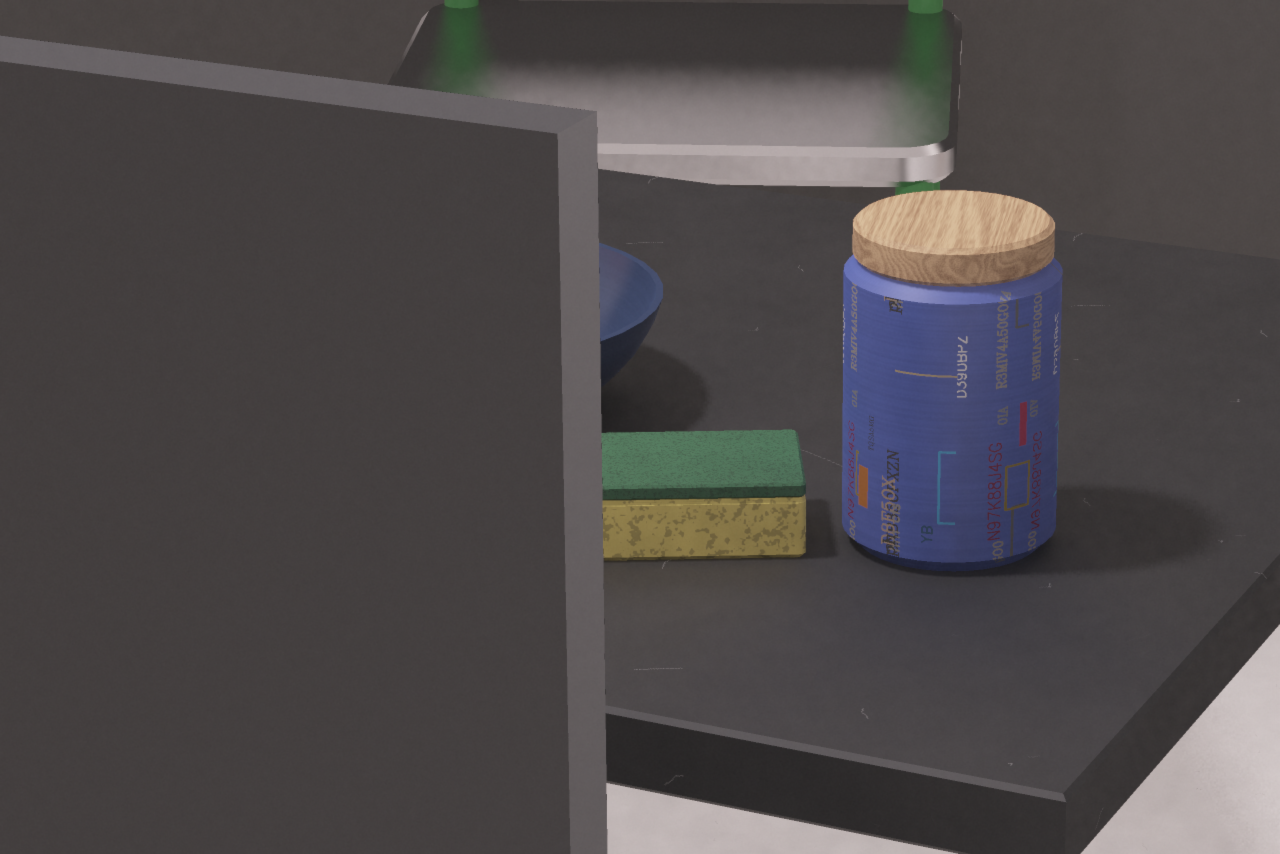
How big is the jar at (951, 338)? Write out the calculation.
True size: about 14.5 cm
Edges: (945, 570), (955, 190)
Size in the image = sqrt((955 - 945)^2 + (570 - 190)^2) = 380 px
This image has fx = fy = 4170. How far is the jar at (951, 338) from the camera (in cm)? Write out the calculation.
Distance = focal length * true size / size in the image = 4170 * 14.5 / 380 = 159.1 cm
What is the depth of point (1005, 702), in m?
1.459
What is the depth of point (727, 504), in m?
1.576
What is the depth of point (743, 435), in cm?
162.3
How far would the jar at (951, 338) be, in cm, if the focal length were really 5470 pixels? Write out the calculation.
Distance = focal length * true size / size in the image = 5470 * 14.5 / 380 = 208.7 cm
